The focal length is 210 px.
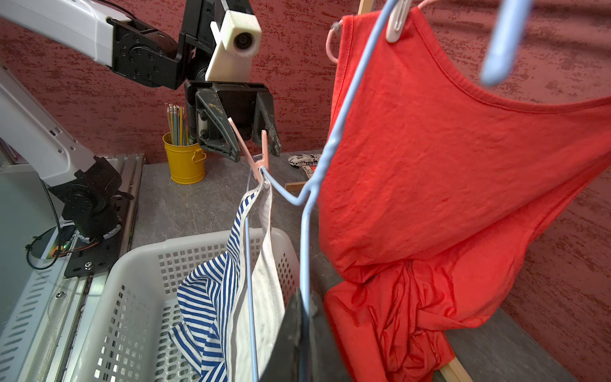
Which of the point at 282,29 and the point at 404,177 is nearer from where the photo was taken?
the point at 404,177

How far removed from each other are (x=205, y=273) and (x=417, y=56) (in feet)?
1.292

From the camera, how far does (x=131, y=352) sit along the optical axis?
0.285 metres

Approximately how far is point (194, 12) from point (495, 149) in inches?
15.82

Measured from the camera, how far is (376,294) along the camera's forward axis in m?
0.408

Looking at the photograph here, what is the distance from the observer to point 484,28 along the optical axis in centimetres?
45.5

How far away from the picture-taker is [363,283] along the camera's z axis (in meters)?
0.437

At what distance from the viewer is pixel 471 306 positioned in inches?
14.01

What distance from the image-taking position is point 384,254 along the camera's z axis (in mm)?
359

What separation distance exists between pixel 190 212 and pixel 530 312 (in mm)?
787

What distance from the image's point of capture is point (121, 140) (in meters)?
0.644

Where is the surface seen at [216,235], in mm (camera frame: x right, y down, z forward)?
(-147, 78, 373)

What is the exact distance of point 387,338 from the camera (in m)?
0.344

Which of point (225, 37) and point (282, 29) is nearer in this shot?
point (225, 37)

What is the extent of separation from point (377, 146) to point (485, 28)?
1.459 ft

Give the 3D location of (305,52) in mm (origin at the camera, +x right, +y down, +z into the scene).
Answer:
(13, -427, 729)

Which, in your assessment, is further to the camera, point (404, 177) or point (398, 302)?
point (398, 302)
